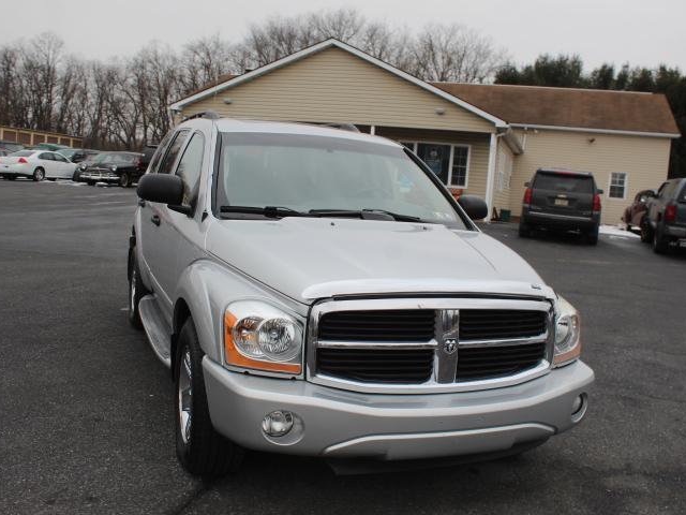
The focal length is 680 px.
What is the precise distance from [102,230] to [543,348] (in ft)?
39.1

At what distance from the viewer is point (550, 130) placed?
100 feet

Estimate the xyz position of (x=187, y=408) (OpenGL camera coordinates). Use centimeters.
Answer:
(-77, -74, -336)

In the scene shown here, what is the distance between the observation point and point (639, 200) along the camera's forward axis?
22374 millimetres

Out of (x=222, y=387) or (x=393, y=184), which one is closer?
(x=222, y=387)

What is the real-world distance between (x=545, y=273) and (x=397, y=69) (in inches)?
540

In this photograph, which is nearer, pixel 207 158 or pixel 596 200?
pixel 207 158

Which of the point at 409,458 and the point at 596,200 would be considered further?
the point at 596,200

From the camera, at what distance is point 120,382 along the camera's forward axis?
461 cm

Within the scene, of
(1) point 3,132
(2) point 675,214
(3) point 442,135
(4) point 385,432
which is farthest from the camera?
(1) point 3,132

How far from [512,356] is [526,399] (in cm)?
21

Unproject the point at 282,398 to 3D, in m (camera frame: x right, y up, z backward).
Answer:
(-0.24, -0.55, -2.66)

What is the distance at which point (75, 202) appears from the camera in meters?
20.7

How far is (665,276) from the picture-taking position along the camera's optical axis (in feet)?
40.1

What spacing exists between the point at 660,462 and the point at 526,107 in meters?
30.6

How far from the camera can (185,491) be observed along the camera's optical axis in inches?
122

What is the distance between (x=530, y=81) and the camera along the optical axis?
163ft

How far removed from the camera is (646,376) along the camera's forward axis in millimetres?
5570

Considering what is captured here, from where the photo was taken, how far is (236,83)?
24.0m

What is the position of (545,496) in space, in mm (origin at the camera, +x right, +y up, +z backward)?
(977, -1153, -3317)

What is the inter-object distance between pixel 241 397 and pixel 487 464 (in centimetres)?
161

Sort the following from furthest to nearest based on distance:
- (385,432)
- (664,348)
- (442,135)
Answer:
(442,135), (664,348), (385,432)

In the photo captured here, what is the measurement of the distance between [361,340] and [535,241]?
15.2 metres
